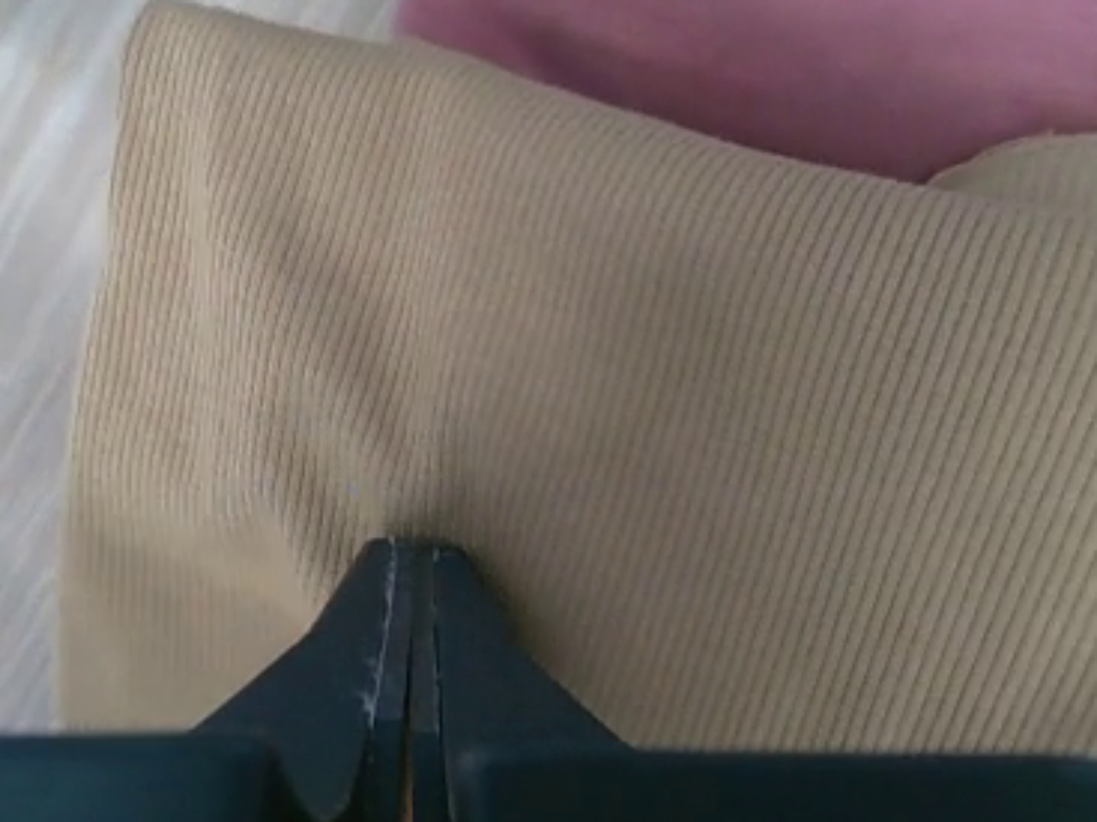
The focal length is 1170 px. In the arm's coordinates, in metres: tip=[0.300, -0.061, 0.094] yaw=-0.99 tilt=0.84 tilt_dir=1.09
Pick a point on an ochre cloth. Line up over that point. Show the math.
Ochre cloth: pixel (811, 458)
Spot straight below the gripper: (630, 461)
Error right in the image ≈ 0.047 m
Error up in the image ≈ 0.019 m
Image right, in the arm's axes = (cos(yaw), sin(yaw)) = (cos(-0.99), sin(-0.99)) = (0.549, -0.836)
Image up, in the arm's axes = (-sin(yaw), cos(yaw)) = (0.836, 0.549)
Move = error right × image right + error up × image up = 0.047 × (0.549, -0.836) + 0.019 × (0.836, 0.549) = (0.042, -0.029) m
New position = tip + move = (0.300, -0.061) + (0.042, -0.029) = (0.342, -0.090) m
Length of the move = √(0.042² + (-0.029)²) = 0.051 m
Lined up already (within 0.02 m)? 0.051 ≥ 0.02, so no
